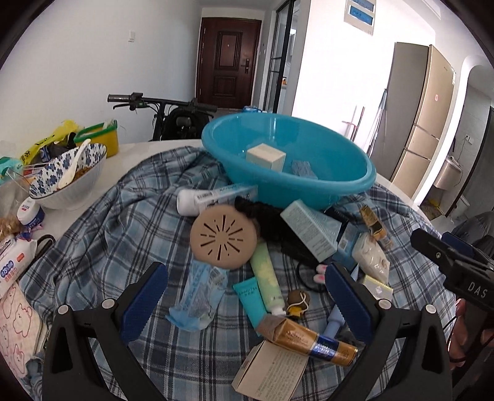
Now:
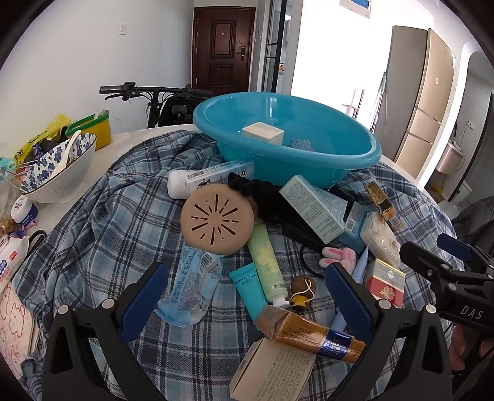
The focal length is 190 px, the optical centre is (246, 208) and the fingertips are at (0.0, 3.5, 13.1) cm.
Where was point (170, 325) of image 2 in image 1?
[179, 330]
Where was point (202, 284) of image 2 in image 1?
[209, 295]
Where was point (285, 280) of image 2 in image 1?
[283, 293]
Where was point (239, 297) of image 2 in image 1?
[241, 307]
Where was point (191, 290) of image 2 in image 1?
[201, 299]
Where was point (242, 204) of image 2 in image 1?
[247, 225]
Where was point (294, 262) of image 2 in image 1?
[291, 277]
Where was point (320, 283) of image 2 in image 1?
[313, 296]
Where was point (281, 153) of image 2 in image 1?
[283, 180]
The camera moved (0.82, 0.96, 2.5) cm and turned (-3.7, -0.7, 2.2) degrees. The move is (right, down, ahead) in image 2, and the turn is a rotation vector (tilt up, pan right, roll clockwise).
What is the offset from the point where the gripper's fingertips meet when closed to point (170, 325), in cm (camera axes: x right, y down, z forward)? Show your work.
Match in image 1: (179, 330)
Lens distortion: too large to triangulate
Depth by eye ≈ 14.5 cm
Right of the camera ≈ -7.3 cm
Down from the camera ≈ 11.2 cm
From the fingertips = (right, down, depth) - fingertips = (-7.3, 11.2, 14.5) - (0.0, 3.5, 13.1) = (-7.3, 7.7, 1.4) cm
Between the fingers? no
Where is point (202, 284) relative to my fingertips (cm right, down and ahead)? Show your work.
Match in image 1: (209, 295)
Lens distortion: too large to triangulate
Depth by eye ≈ 16.1 cm
Right of the camera ≈ -4.1 cm
Down from the camera ≈ 7.0 cm
From the fingertips = (right, down, depth) - fingertips = (-4.1, 7.0, 16.1) - (0.0, 3.5, 13.1) = (-4.1, 3.5, 3.0) cm
Between the fingers? no
